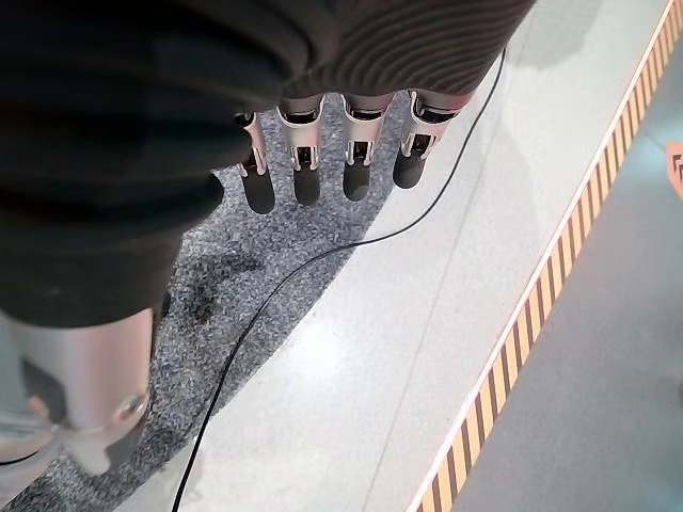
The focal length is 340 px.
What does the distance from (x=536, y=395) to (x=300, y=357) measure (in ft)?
1.890

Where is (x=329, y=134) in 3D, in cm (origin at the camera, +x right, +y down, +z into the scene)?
(0.6, -24.6, 60.1)

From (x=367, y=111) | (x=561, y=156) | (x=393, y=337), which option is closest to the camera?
(x=367, y=111)

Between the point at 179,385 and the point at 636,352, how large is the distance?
1.118 meters

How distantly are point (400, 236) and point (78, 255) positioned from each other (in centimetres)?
62.9

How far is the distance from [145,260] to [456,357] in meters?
0.726

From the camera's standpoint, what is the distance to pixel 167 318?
19.62 inches

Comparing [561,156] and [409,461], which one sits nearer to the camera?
[409,461]

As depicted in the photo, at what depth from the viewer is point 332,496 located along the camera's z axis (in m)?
0.600

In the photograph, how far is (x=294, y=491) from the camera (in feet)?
1.902

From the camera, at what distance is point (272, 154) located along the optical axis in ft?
1.833

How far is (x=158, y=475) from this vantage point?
19.61 inches

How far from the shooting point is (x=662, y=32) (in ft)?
3.348

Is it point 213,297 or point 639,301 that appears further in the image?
point 639,301

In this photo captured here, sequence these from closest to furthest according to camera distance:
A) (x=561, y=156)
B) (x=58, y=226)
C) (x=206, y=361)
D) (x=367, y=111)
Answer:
1. (x=58, y=226)
2. (x=367, y=111)
3. (x=206, y=361)
4. (x=561, y=156)

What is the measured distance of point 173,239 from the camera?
0.067m

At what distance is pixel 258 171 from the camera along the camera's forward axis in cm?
14.9

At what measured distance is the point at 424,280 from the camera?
0.678m

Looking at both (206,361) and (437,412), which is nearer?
(206,361)

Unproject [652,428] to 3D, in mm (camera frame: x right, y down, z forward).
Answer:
(893, 423, 918)

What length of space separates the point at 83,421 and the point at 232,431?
0.494 metres

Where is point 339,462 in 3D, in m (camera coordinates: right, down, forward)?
(0.025, 0.335, 0.604)
